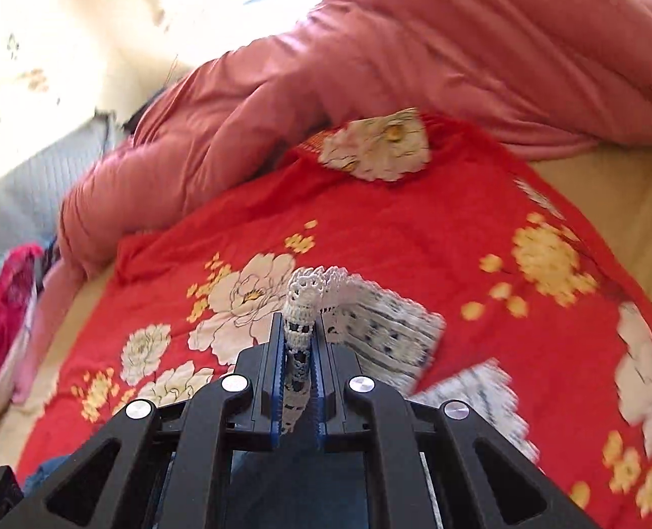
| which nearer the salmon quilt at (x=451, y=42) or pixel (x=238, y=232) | the salmon quilt at (x=451, y=42) |
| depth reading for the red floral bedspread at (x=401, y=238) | 0.318m |
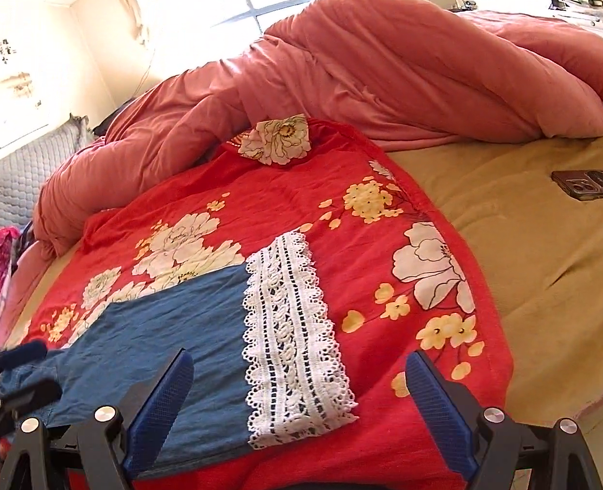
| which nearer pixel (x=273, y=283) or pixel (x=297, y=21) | pixel (x=273, y=283) |
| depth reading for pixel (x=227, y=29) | 2.610m |
